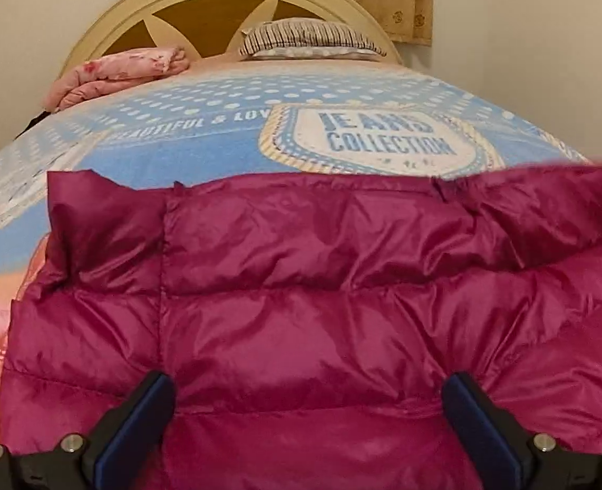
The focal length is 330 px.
Operator: For this image, is the camera closer to the striped pillow seen at x=309, y=39 or not, when compared with the folded pink quilt seen at x=114, y=74? Reply YES or NO.
Robot: NO
Operator: Give the depth of point x=206, y=429 relative to the camera.
Robot: approx. 93 mm
Operator: depth from camera for point x=387, y=91
Robot: approx. 666 mm
Operator: Report the point-to-point distance between point x=206, y=429 and the folded pink quilt seen at x=114, y=74.
Robot: approx. 1223 mm
Operator: Judging from the image, how far is point x=461, y=406 from the striped pillow seen at x=309, y=39?
Robot: approx. 1420 mm
